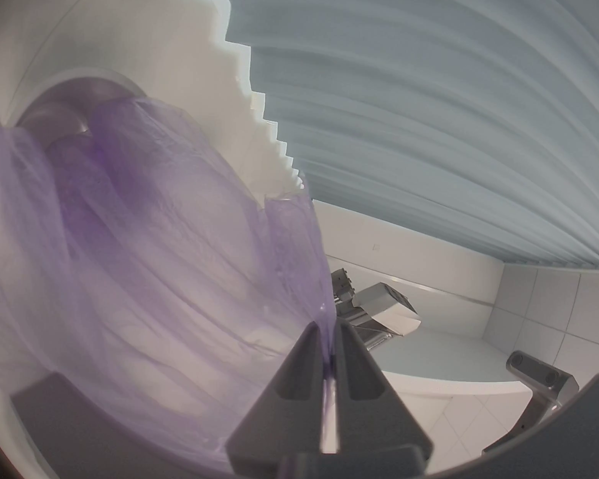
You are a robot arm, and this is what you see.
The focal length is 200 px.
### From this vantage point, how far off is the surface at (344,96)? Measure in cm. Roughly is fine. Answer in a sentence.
The surface at (344,96) lies at roughly 53cm from the camera.

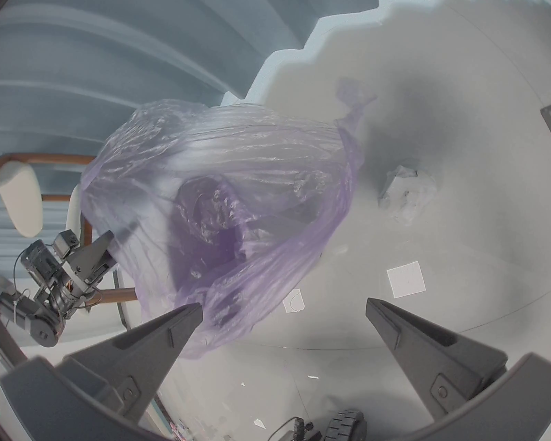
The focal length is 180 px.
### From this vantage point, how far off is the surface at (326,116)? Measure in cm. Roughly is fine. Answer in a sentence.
The surface at (326,116) lies at roughly 36cm from the camera.

